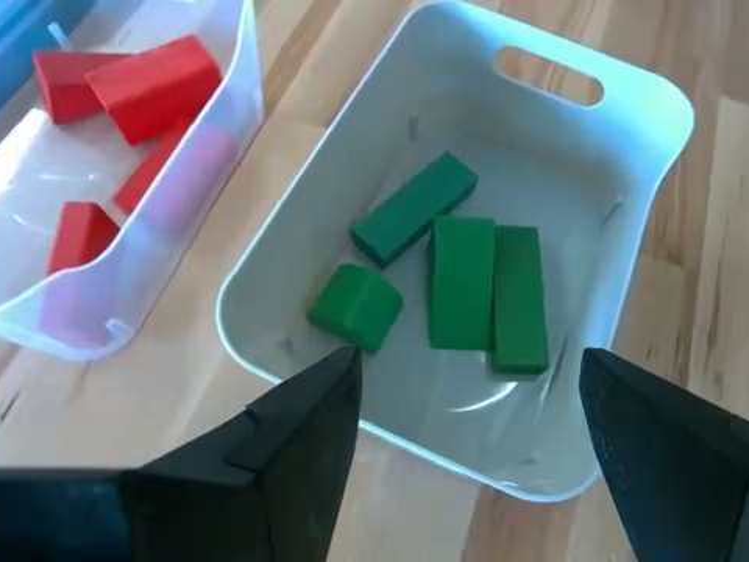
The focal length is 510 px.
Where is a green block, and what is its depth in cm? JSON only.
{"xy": [436, 189], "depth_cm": 27.2}
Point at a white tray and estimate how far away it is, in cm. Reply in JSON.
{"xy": [571, 161], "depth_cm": 29.0}
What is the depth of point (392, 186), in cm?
28.5
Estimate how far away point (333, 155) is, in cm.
21.4
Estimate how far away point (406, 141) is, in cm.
29.4
